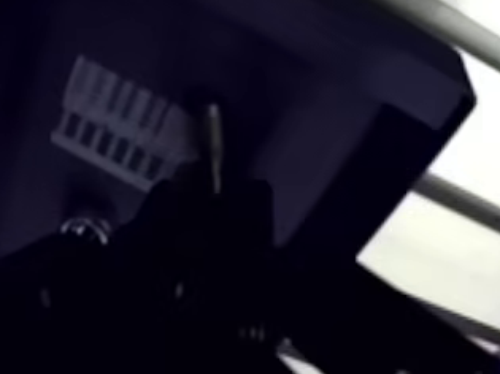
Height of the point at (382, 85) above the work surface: 30 mm.
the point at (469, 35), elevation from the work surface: 0 mm.
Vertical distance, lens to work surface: 164 mm.
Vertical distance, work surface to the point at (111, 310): 92 mm.
